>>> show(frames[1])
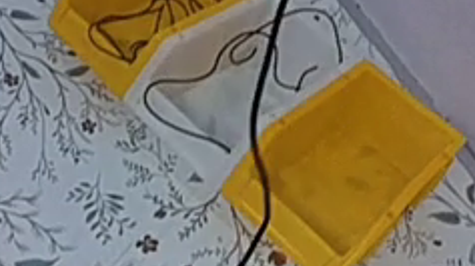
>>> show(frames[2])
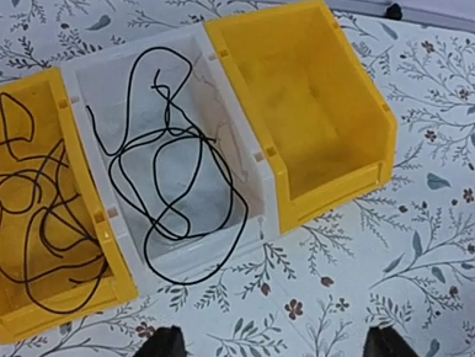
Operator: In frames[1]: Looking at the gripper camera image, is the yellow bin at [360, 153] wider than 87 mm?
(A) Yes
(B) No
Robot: A
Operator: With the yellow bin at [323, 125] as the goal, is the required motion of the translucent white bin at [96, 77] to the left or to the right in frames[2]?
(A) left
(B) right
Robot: B
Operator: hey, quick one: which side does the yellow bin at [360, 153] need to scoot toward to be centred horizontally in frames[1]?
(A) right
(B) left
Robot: B
